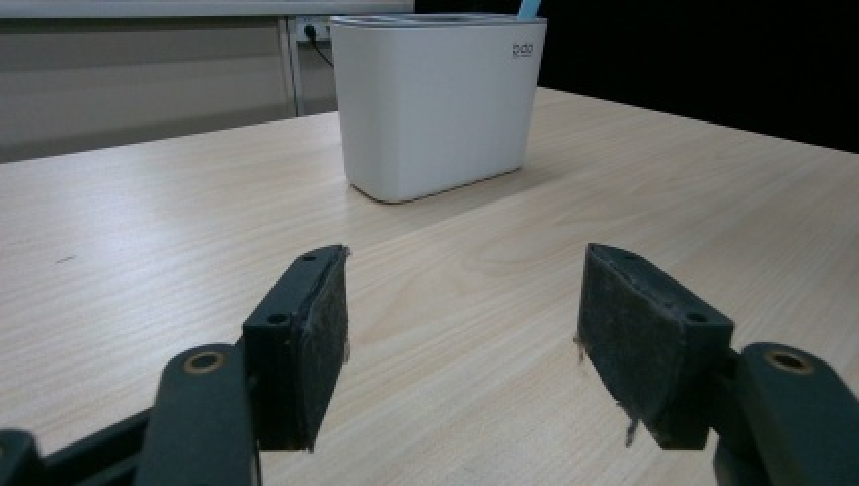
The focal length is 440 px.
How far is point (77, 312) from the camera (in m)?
0.196
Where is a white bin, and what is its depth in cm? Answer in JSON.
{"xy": [436, 73], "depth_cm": 26.5}
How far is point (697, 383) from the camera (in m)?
0.069
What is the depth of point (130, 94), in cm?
133.6
